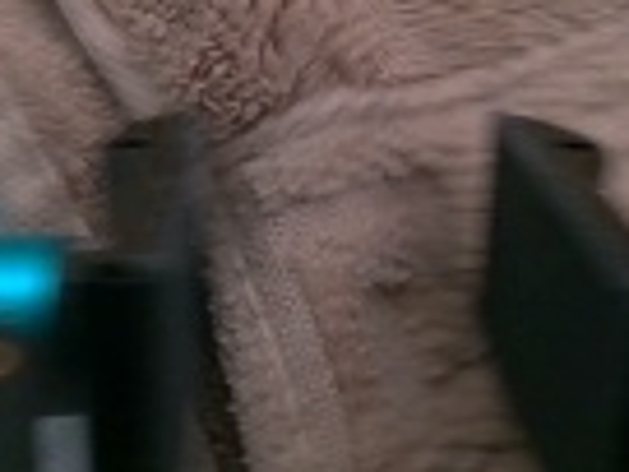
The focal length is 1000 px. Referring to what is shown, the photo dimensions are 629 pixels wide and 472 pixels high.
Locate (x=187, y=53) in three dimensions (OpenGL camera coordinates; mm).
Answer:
(-13, 19, -100)

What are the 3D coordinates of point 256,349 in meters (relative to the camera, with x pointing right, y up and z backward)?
(-0.005, -0.010, -0.089)

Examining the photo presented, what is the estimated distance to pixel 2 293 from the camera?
0.08 m

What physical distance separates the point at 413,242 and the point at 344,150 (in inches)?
0.44

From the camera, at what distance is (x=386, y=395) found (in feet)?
0.30

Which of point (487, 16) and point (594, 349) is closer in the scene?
point (594, 349)

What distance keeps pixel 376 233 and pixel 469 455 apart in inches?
0.85

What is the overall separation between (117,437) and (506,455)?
0.04m

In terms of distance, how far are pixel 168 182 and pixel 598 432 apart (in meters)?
0.04

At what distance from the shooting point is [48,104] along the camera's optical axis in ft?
0.32

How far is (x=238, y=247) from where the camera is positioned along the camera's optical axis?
0.304ft

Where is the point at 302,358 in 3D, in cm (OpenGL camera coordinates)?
(-0.1, -1.1, -9.0)

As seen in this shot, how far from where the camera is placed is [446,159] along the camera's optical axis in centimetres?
10.0

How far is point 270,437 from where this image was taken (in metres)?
0.09

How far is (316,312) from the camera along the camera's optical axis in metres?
0.09

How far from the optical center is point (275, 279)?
0.302 ft

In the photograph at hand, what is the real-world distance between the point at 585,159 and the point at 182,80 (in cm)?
3.9

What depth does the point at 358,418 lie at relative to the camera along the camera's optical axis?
0.293 ft
